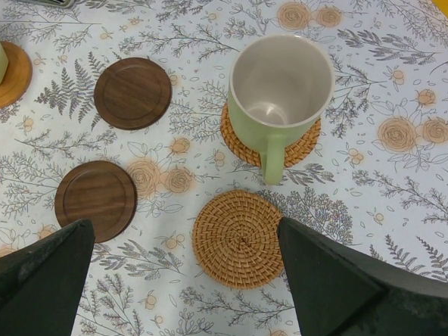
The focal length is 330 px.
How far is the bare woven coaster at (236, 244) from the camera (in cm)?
33.3
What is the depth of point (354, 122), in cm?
35.5
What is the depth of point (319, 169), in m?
0.347
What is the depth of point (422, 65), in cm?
36.3
